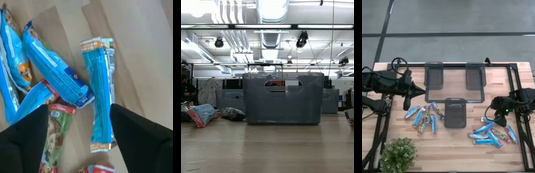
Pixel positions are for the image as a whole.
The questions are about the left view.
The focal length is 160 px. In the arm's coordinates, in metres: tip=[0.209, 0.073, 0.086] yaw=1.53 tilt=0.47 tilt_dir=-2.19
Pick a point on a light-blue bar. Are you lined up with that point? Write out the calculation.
Light-blue bar: pixel (100, 96)
Going straight down, the gripper lands at: (102, 95)
Error right in the image ≈ -0.003 m
Error up in the image ≈ -0.001 m
Image right, in the arm's axes = (cos(yaw), sin(yaw)) = (cos(1.53), sin(1.53)) = (0.041, 0.999)
Image up, in the arm's axes = (-sin(yaw), cos(yaw)) = (-0.999, 0.041)
Move = error right × image right + error up × image up = -0.003 × (0.041, 0.999) + (-0.001) × (-0.999, 0.041) = (0.001, -0.003) m
Target = tip + move = (0.209, 0.073) + (0.001, -0.003) = (0.210, 0.070) m
Length of the move = √(0.001² + (-0.003)²) = 0.003 m
Lined up (within 0.02 m)? 0.003 < 0.02, so yes
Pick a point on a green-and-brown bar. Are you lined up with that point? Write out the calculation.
Green-and-brown bar: pixel (58, 129)
Going straight down, the gripper lands at: (102, 95)
Error right in the image ≈ -0.058 m
Error up in the image ≈ -0.051 m
Image right, in the arm's axes = (cos(yaw), sin(yaw)) = (cos(1.53), sin(1.53)) = (0.041, 0.999)
Image up, in the arm's axes = (-sin(yaw), cos(yaw)) = (-0.999, 0.041)
Move = error right × image right + error up × image up = -0.058 × (0.041, 0.999) + (-0.051) × (-0.999, 0.041) = (0.049, -0.060) m
Target = tip + move = (0.209, 0.073) + (0.049, -0.060) = (0.258, 0.013) m
Length of the move = √(0.049² + (-0.060)²) = 0.077 m
Lined up (within 0.02 m)? 0.077 ≥ 0.02, so no
